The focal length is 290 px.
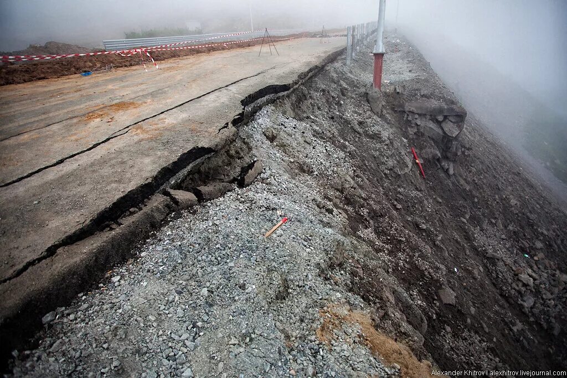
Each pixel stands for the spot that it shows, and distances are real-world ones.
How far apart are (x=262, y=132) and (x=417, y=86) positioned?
29.9 ft

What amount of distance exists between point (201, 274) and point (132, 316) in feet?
2.41

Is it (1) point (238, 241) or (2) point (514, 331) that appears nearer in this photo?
(1) point (238, 241)

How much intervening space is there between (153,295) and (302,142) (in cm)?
464

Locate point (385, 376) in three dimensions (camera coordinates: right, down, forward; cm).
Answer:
(101, 186, 282)

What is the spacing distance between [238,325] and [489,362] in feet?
16.2

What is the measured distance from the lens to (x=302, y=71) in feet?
28.3

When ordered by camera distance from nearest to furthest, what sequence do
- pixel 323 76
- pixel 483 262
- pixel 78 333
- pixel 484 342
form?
pixel 78 333 < pixel 484 342 < pixel 483 262 < pixel 323 76

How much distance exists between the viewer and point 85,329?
2.41m

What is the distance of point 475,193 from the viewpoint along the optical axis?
34.5 ft

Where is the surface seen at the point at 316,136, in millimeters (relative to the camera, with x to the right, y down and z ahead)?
(845, -1327, 7191)

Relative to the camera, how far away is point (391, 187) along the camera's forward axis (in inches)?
313

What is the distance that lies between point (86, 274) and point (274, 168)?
3.30m

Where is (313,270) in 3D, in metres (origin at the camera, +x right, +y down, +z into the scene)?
(0.38, 1.05, 3.69)

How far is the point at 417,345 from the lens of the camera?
371cm

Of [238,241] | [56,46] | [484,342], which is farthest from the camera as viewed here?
[56,46]

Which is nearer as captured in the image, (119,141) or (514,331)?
(119,141)

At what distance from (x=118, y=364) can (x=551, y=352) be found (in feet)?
31.2

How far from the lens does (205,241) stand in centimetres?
346

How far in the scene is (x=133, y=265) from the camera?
9.77ft

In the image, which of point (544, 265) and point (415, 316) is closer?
point (415, 316)

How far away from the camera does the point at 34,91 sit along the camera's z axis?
737 centimetres

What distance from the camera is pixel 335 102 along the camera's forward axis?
938cm
